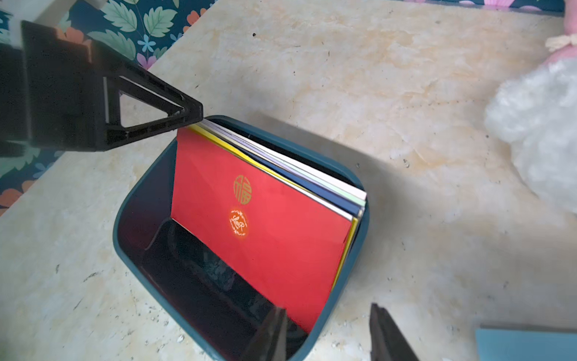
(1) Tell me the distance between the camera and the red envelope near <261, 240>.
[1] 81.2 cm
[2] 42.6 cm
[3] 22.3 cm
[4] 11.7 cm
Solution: [3]
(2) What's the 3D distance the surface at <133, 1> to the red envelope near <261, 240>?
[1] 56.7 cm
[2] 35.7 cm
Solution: [1]
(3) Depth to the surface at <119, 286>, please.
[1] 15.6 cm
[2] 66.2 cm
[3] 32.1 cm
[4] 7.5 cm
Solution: [3]
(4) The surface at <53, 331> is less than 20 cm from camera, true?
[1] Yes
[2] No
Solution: [2]
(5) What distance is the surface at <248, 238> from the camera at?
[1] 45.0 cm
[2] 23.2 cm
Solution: [2]
